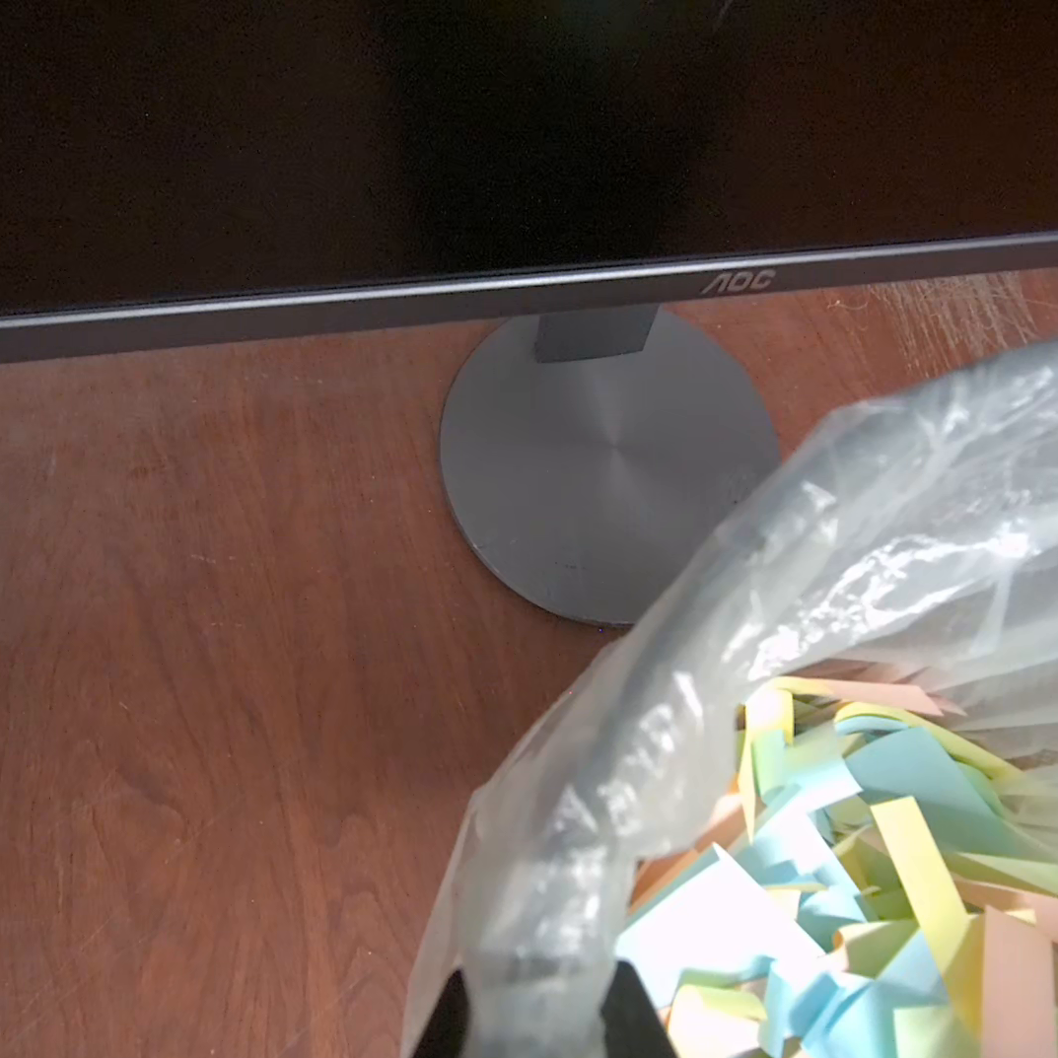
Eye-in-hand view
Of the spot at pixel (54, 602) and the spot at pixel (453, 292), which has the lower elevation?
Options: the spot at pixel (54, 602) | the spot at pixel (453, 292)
the spot at pixel (54, 602)

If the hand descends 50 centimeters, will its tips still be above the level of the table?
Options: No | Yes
No

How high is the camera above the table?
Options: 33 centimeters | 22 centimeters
33 centimeters

